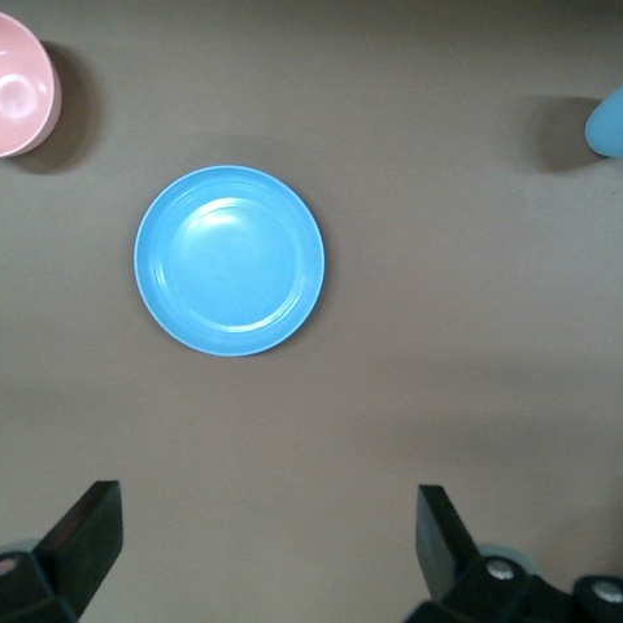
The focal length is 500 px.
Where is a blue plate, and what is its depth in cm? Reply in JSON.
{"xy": [230, 258], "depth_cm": 54.2}
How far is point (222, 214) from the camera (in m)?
0.54
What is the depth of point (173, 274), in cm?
54.3
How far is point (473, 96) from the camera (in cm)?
51.9
